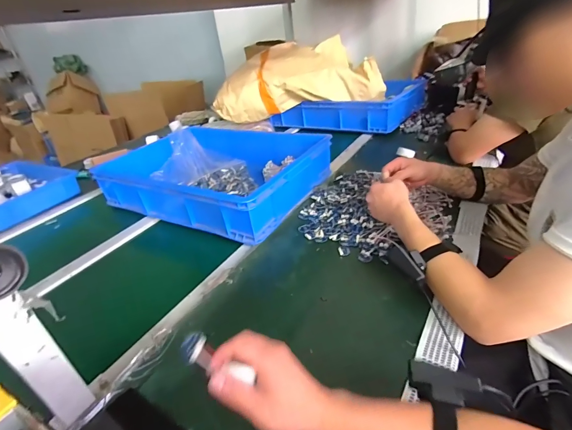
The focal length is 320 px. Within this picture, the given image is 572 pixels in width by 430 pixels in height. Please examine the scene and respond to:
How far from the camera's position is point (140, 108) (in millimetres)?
2266

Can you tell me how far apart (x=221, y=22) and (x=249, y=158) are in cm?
173.5

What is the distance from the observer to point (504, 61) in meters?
0.48

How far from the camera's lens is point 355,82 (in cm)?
120.7

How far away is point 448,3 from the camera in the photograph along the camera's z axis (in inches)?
55.75

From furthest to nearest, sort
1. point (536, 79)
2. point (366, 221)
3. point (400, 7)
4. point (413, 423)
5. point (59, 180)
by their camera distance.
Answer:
1. point (400, 7)
2. point (59, 180)
3. point (366, 221)
4. point (536, 79)
5. point (413, 423)

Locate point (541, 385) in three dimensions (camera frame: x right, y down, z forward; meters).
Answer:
(0.434, 0.289, 0.536)

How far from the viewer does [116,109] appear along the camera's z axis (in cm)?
235.6

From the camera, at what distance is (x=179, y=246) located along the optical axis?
828mm

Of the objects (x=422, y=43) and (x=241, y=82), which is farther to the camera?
(x=422, y=43)

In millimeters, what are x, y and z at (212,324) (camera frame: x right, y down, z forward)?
(-122, 184, 528)

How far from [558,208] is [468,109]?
31.93 inches

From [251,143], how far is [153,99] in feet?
4.92

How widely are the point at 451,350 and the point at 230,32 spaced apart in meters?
2.38

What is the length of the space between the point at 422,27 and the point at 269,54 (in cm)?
82.7

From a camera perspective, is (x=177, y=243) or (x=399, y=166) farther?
(x=177, y=243)

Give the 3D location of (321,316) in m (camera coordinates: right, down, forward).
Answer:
(0.061, 0.177, 0.548)

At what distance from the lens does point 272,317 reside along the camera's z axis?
0.55 m

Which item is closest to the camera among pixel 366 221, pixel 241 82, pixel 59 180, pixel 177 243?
pixel 366 221

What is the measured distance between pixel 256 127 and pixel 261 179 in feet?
1.55

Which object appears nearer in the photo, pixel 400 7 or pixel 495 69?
pixel 495 69

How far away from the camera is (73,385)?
1.301 ft

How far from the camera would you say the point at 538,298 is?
403 millimetres
